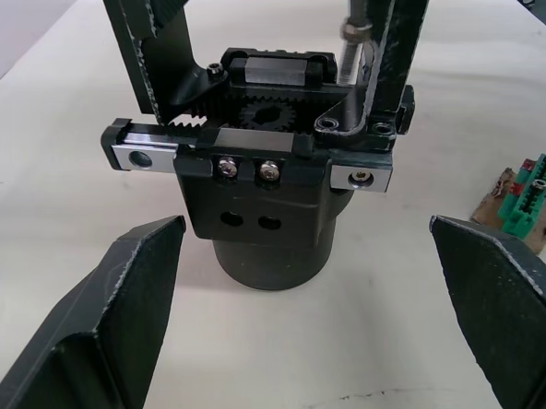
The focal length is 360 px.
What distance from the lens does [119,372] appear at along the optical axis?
2.54 inches

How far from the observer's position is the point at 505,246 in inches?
2.76

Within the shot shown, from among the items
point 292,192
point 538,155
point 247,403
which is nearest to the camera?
point 292,192

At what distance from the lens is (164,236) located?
96 mm

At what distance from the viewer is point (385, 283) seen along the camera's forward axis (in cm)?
13.2

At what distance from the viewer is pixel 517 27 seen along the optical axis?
0.27 meters

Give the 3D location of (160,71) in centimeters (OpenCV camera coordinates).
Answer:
(-2.7, -3.2, 8.6)

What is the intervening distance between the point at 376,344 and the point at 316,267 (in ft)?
0.10

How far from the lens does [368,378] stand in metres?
0.11

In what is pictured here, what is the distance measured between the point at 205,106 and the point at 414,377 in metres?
0.10

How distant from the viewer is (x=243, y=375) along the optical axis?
0.11 metres

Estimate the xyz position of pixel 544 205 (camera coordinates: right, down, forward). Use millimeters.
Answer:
(113, 1, 147)

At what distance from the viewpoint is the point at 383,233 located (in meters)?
0.15

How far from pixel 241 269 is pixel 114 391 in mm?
63

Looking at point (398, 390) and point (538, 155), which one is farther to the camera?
point (538, 155)

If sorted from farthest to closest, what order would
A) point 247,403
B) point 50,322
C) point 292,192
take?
point 247,403 > point 292,192 > point 50,322

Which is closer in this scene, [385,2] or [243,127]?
[385,2]

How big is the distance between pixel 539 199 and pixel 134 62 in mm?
147

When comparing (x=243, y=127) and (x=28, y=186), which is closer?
(x=243, y=127)

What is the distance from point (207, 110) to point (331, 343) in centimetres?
8.4

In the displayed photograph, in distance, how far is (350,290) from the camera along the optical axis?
13.1cm

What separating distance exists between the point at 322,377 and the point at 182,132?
0.08m

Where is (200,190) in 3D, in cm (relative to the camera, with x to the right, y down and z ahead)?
(-1.7, -0.3, 8.5)
